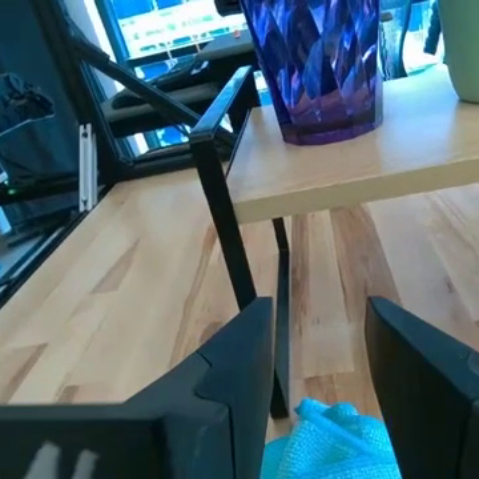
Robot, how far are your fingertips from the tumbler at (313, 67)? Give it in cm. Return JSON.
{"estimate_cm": 15.8}

